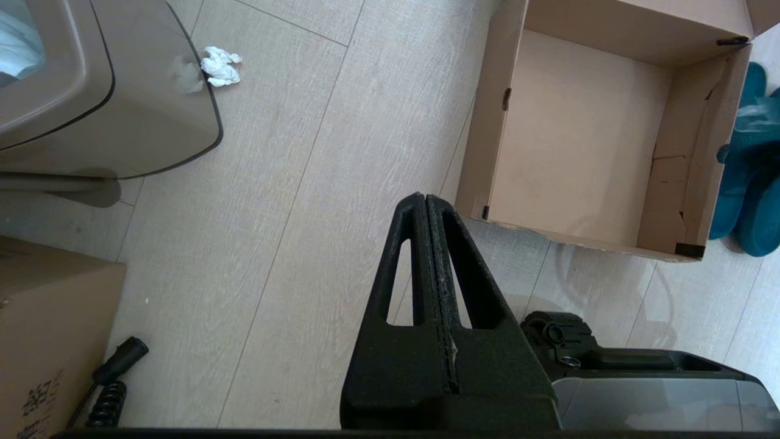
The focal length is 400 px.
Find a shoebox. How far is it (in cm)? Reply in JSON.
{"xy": [613, 77], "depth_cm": 67.2}
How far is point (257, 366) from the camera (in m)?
0.628
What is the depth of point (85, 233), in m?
0.573
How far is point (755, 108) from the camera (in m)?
0.649
